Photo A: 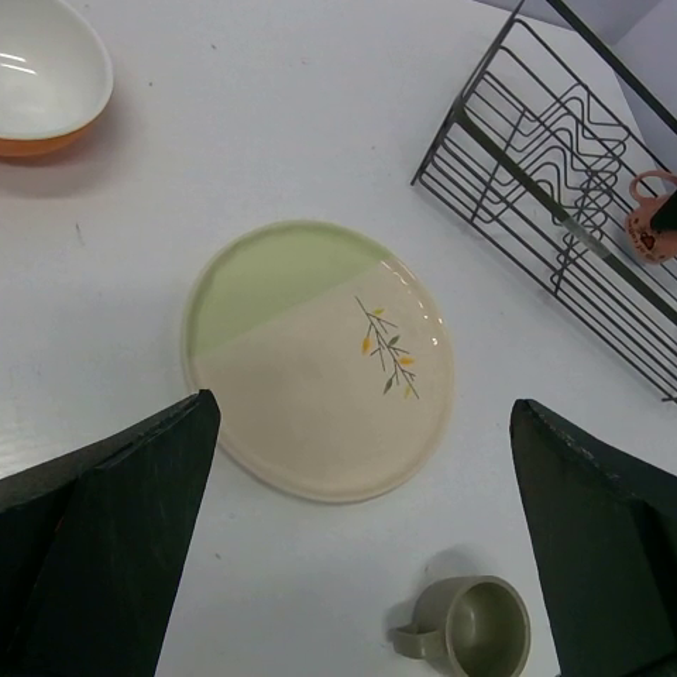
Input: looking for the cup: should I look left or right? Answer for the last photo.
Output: right
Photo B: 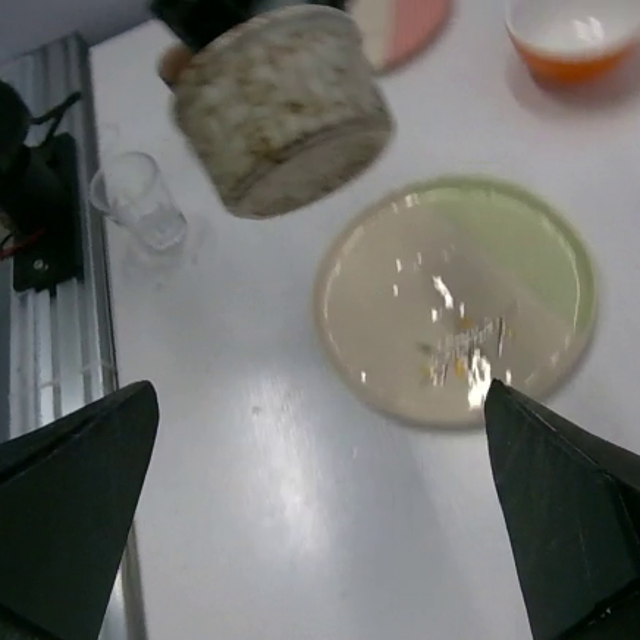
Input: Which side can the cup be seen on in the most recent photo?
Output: left
